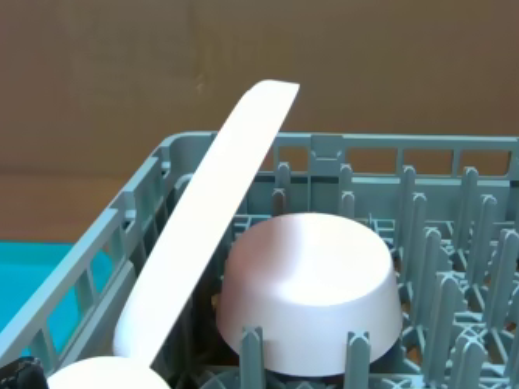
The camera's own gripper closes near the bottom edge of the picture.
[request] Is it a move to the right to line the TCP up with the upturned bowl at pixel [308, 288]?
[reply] yes
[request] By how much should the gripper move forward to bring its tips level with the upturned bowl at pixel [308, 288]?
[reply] Estimated 15.5 cm.
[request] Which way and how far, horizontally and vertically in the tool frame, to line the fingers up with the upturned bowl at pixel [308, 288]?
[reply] Go 1.0 cm right and 8.4 cm down.
